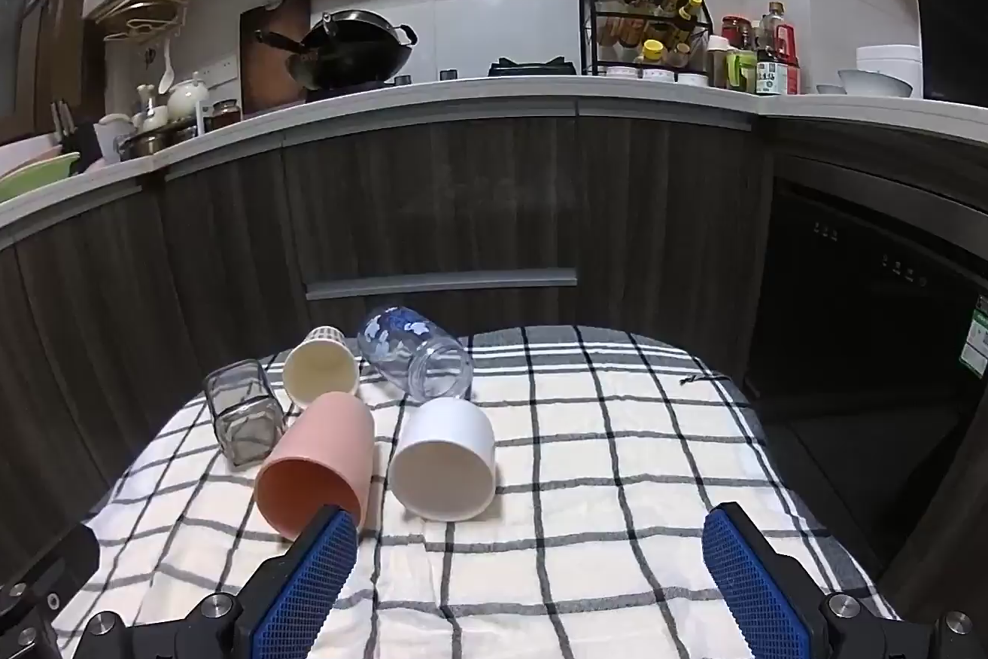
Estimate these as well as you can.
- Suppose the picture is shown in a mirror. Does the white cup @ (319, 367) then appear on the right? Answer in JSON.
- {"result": "yes"}
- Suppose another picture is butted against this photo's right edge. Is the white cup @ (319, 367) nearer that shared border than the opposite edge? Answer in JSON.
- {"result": "no"}
